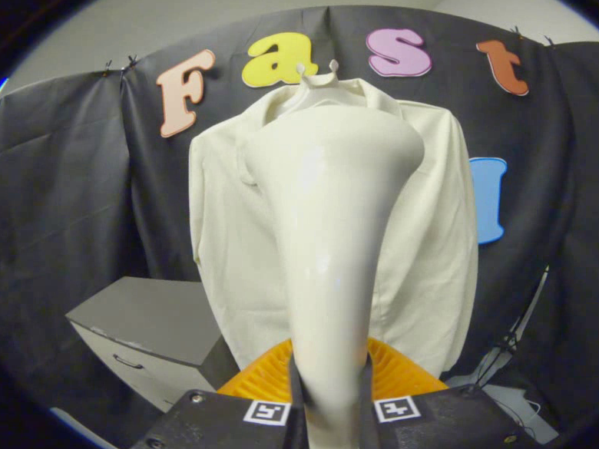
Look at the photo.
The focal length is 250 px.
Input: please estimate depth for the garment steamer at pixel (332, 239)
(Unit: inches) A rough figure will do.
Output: 4 inches.
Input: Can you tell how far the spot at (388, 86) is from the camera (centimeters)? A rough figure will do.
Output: 55 centimeters.
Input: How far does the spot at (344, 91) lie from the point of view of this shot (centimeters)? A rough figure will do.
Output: 29 centimeters.
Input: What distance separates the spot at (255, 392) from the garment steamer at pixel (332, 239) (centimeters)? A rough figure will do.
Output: 8 centimeters.
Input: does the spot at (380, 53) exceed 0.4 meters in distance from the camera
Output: Yes.
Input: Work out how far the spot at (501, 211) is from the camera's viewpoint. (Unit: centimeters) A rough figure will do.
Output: 58 centimeters.
